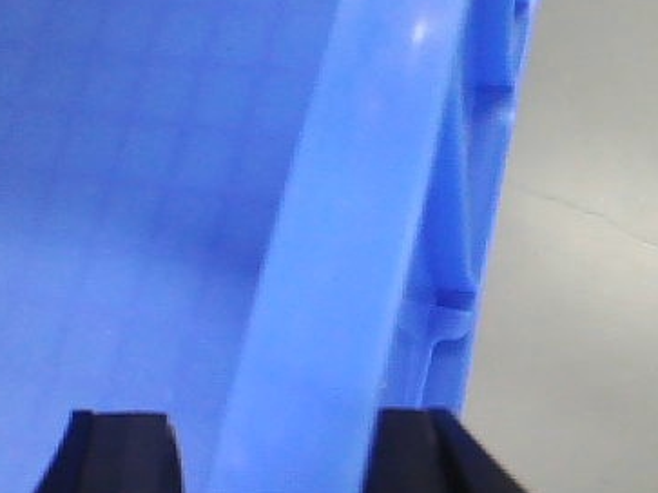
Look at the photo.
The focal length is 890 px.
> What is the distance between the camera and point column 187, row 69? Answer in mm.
~298 millimetres
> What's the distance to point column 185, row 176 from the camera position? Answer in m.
~0.287 metres
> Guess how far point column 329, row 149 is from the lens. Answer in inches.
~4.7 inches
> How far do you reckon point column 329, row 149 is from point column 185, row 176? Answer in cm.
~17.5 centimetres
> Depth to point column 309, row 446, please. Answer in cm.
~10.2 centimetres
